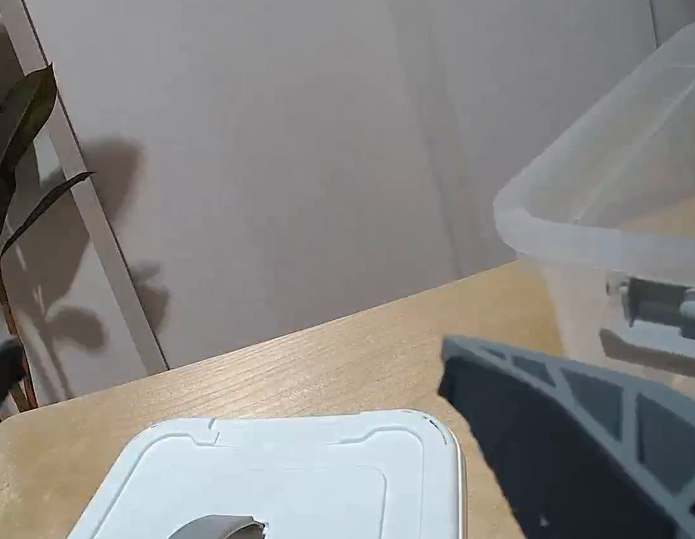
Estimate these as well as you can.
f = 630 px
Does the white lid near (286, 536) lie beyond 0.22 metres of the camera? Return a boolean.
true
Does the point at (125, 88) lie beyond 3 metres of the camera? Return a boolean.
false
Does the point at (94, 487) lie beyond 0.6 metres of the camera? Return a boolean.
false
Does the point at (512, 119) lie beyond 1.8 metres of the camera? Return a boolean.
false
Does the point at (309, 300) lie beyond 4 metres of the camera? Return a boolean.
false
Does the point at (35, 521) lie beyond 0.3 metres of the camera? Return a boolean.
true
